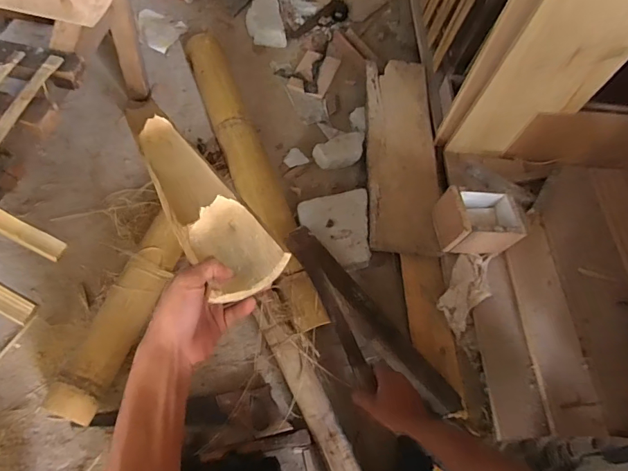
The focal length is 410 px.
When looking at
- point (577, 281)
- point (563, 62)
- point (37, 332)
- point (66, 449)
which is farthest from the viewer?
point (577, 281)

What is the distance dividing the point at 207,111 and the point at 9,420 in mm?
949

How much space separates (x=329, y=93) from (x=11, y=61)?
88.4 cm

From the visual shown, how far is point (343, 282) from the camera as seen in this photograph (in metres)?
0.931

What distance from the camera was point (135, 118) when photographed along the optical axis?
1.116 m

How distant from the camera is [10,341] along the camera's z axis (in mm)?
842

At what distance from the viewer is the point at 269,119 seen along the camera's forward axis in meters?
1.289

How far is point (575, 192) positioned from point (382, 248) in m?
0.600

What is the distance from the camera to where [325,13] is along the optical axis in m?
1.546

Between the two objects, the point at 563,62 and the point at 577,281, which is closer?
the point at 563,62

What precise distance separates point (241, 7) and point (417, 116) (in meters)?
0.867

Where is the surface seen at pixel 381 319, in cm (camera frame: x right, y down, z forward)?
(14.4, 18.3, 91.5)

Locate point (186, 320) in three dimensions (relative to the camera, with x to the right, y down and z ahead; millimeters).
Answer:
(-123, 82, 386)

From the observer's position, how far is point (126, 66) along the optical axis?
1154 millimetres

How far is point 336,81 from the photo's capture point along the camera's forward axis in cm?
139.8

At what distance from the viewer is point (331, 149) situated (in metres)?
1.163

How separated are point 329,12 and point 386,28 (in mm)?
215

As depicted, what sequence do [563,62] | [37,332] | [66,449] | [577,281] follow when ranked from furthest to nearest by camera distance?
1. [577,281]
2. [563,62]
3. [37,332]
4. [66,449]

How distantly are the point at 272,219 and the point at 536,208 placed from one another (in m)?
0.679

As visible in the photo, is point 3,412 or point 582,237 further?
point 582,237

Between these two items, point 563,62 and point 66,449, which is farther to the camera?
point 563,62

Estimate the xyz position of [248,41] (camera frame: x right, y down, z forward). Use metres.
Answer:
(-0.238, -0.694, 1.461)

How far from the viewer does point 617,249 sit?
1149 millimetres
